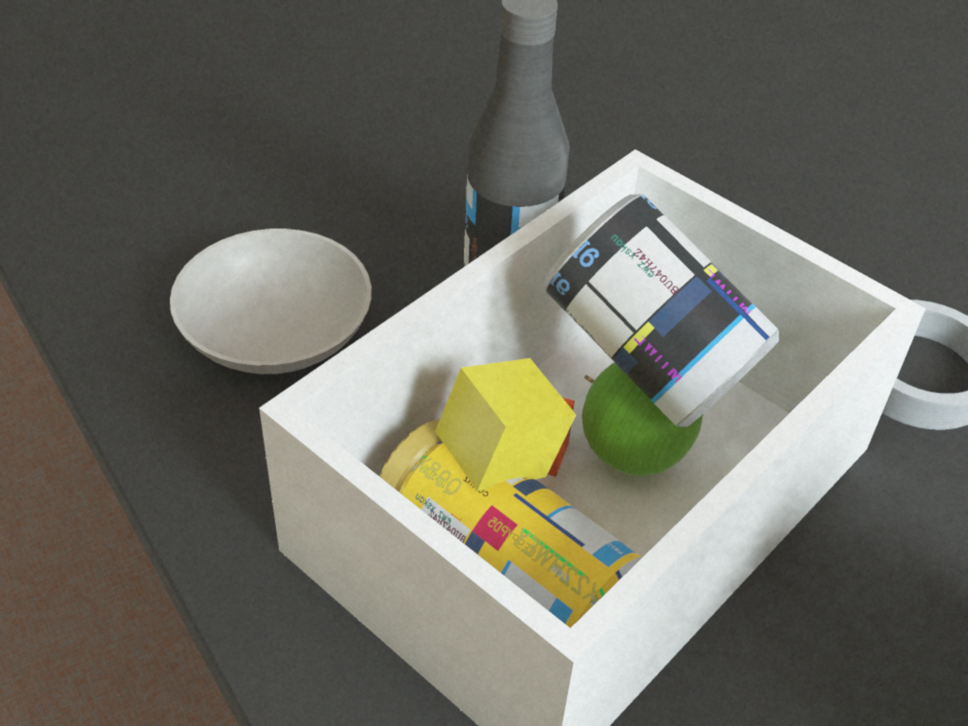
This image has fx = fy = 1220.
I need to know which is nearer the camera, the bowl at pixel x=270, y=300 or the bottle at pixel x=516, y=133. Comparing the bowl at pixel x=270, y=300 and the bottle at pixel x=516, y=133, the smaller distance from the camera belongs to the bottle.
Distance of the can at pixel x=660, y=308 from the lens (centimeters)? The camera depth at the can at pixel x=660, y=308 is 61.9 centimetres.
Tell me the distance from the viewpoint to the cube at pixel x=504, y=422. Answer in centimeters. The cube at pixel x=504, y=422 sits 60.2 centimetres from the camera.
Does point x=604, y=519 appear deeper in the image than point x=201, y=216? no
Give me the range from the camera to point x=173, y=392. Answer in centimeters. In camera coordinates, point x=173, y=392 has a depth of 75.9 centimetres.
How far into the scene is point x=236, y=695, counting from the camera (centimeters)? The camera sees point x=236, y=695 at a depth of 61.9 centimetres.
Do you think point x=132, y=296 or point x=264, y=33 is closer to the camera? The nearer to the camera, of point x=132, y=296 and point x=264, y=33, is point x=132, y=296.
